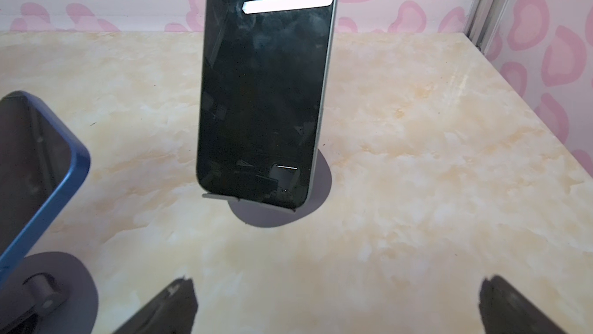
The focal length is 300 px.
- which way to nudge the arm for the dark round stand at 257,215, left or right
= left
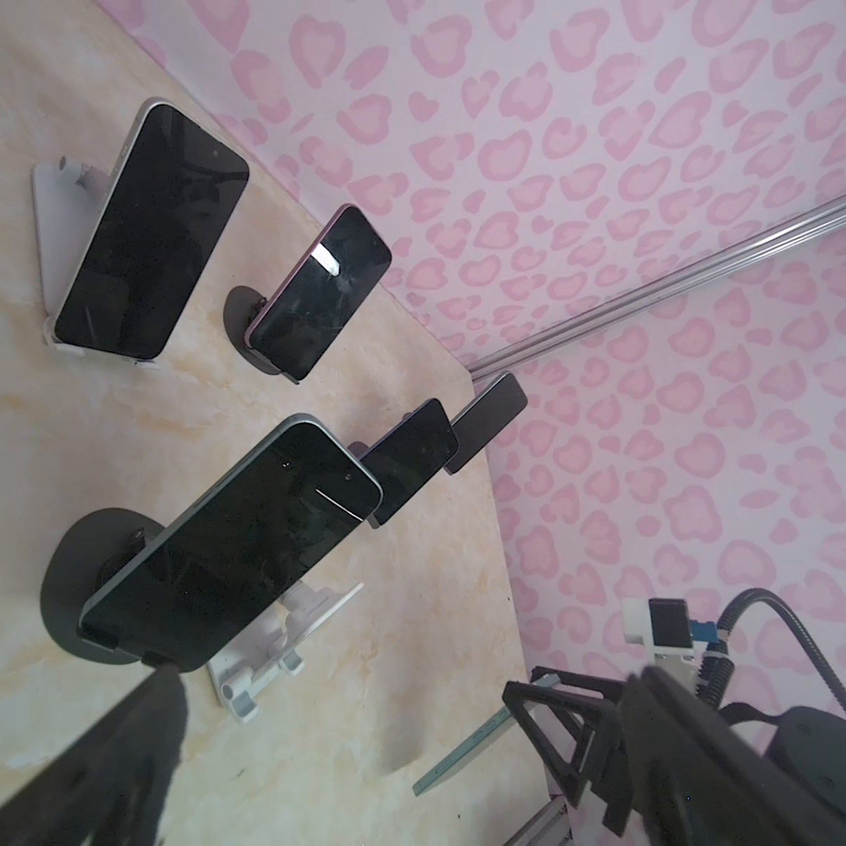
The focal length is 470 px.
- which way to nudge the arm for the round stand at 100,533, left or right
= left
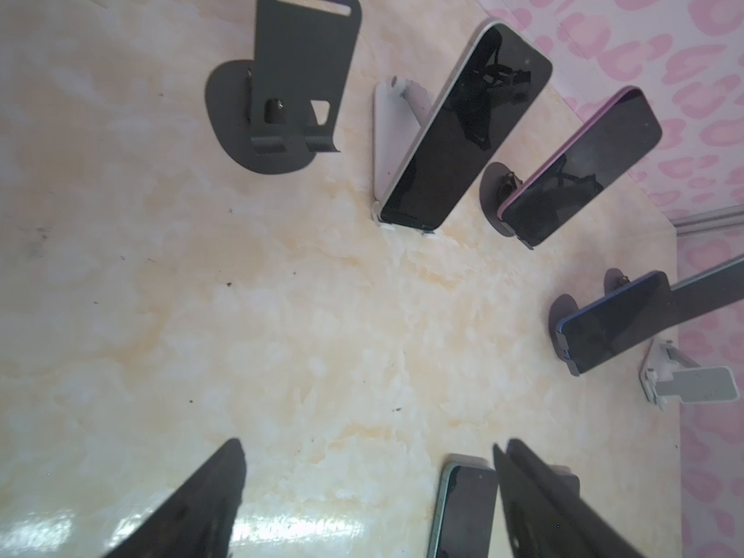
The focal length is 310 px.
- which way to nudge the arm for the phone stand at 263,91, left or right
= left
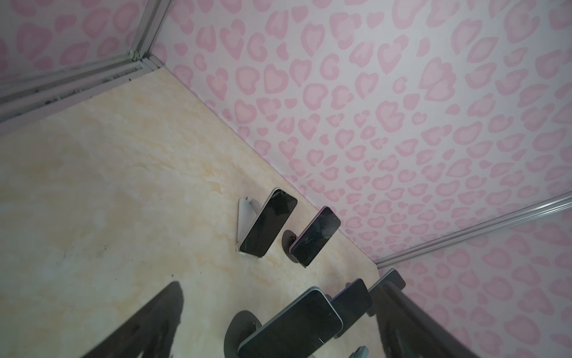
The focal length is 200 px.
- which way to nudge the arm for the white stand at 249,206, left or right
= left
